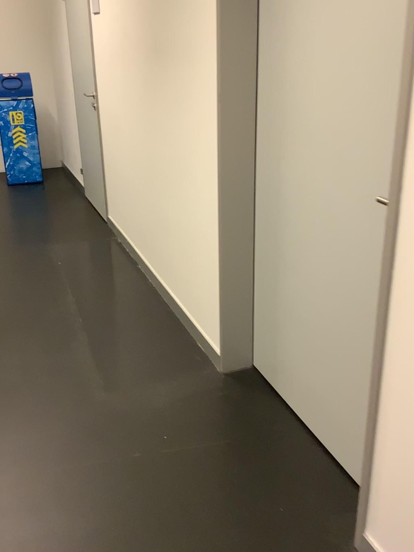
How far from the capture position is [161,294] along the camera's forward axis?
3.43 metres

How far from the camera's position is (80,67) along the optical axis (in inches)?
184

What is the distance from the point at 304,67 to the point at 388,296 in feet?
2.86

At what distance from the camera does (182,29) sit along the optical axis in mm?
2385

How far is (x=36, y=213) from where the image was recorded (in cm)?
494

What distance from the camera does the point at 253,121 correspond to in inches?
87.0

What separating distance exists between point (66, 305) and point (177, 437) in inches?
52.5

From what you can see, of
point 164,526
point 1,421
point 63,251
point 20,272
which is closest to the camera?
point 164,526

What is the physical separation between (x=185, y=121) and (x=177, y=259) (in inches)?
29.5

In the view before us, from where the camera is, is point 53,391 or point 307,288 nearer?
point 307,288

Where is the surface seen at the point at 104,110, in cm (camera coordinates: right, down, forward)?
(-75, -120, 411)

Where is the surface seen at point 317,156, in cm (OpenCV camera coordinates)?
(36, -39, 186)

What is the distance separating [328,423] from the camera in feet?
6.85

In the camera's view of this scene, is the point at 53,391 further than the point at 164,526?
Yes

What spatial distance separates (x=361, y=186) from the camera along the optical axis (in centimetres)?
167

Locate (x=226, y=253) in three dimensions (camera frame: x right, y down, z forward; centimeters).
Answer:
(8, -9, 245)

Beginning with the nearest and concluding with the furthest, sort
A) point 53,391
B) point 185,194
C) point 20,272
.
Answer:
point 53,391, point 185,194, point 20,272

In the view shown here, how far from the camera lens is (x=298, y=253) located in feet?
6.83

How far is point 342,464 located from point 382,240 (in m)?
0.89

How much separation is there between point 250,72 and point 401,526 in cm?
158

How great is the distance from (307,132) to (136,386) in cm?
133

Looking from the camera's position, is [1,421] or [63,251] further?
[63,251]

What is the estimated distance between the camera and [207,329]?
2727 mm
